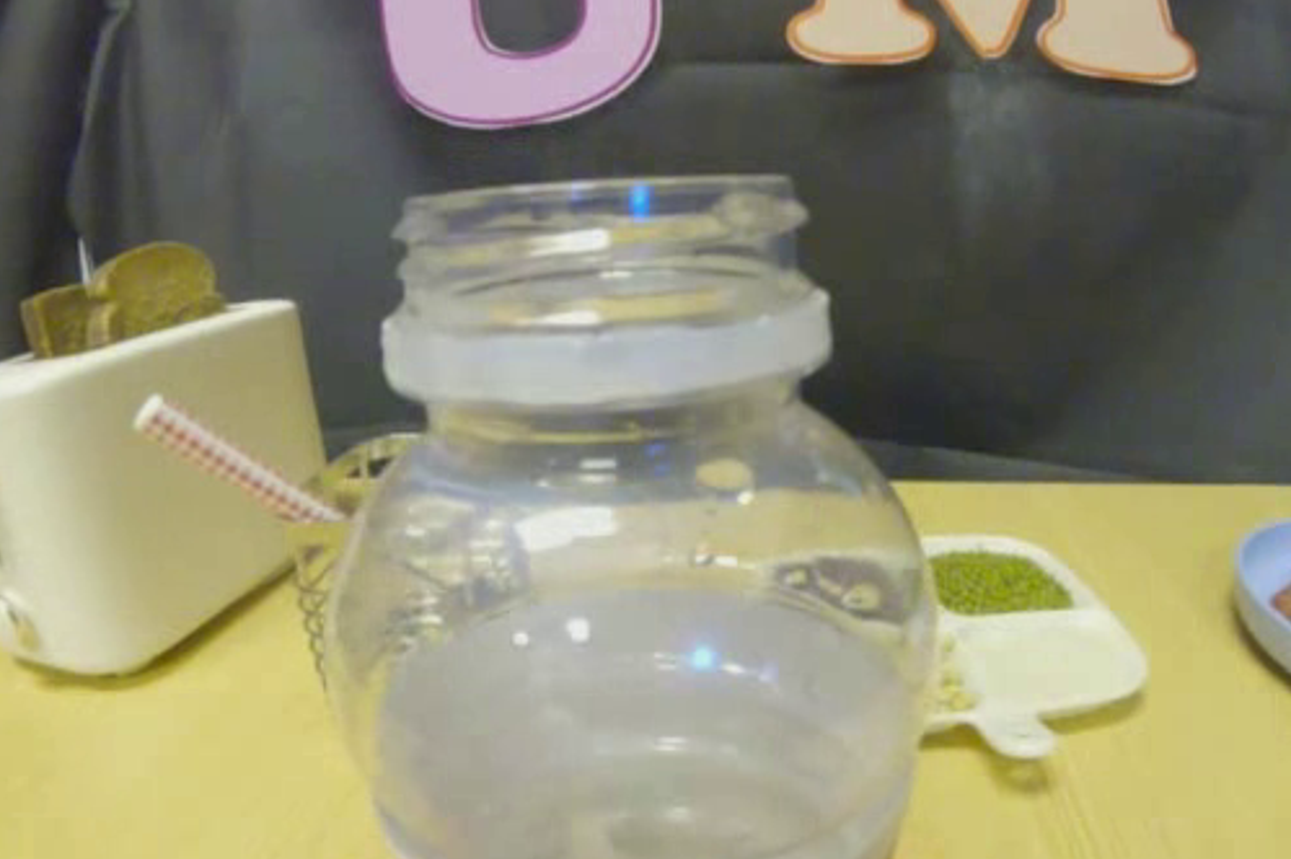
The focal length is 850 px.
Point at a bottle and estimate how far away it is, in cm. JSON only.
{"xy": [624, 632], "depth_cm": 7.3}
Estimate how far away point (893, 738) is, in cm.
8.3
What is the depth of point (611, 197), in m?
0.069
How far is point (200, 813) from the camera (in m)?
0.248
